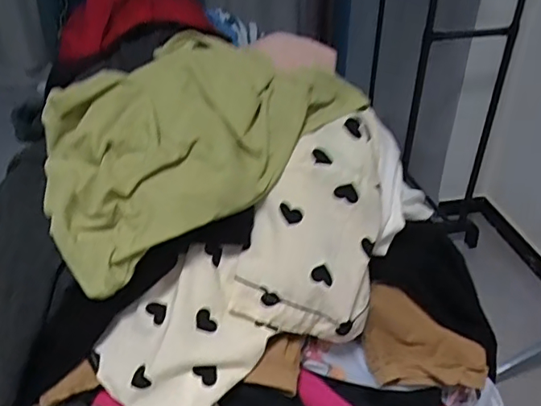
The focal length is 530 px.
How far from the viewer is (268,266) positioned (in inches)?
21.38

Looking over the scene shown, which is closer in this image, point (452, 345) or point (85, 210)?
point (85, 210)

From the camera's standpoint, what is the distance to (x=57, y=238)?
524 mm

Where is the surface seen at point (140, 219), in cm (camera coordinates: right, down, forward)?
(-12.7, 1.6, 52.0)

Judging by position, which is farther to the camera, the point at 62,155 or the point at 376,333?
the point at 376,333

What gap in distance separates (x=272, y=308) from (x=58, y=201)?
238 millimetres

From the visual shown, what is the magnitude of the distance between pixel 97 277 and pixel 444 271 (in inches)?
17.99

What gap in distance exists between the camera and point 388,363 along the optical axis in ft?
2.046

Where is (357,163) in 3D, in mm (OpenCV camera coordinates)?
(92, -42, 564)

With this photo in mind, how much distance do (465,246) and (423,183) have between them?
0.655 metres

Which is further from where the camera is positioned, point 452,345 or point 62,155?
point 452,345

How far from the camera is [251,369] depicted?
52.8 cm

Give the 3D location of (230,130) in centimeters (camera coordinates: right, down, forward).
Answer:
(-4.0, -7.3, 53.6)

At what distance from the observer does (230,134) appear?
1.757ft

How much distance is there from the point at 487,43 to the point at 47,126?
116.1 cm

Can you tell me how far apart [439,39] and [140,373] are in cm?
111.5

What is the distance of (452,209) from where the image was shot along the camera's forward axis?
6.322ft

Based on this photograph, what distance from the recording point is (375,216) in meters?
0.573

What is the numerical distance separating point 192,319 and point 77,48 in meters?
1.303

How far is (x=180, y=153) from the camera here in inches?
20.37

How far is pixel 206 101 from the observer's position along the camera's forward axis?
1.808ft
